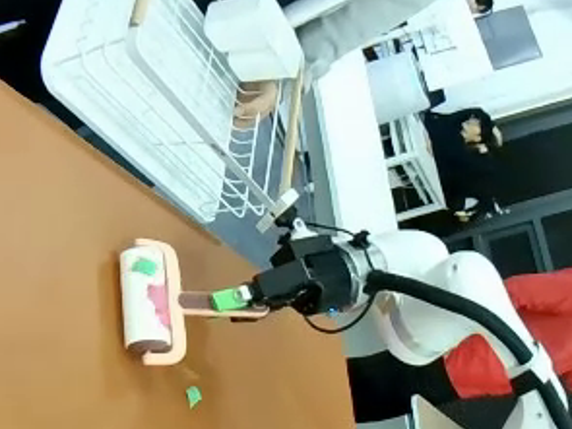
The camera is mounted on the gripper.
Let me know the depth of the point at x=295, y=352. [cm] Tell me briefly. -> The z-distance from the camera to the point at x=295, y=352 is 106.2 centimeters.
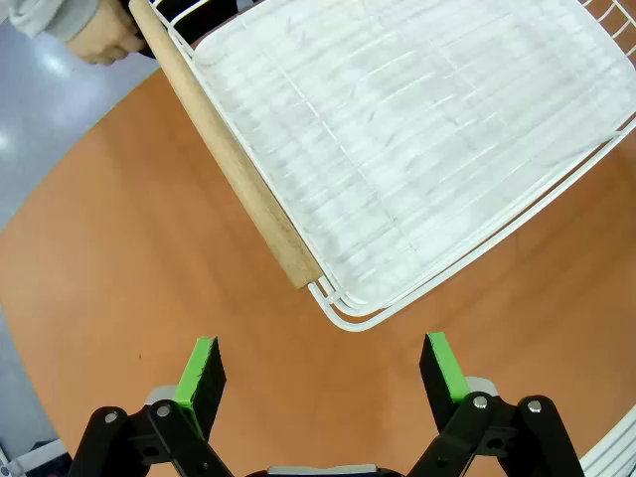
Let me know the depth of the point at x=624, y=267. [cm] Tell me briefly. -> The z-distance from the camera to the point at x=624, y=267 is 26.0 centimeters.
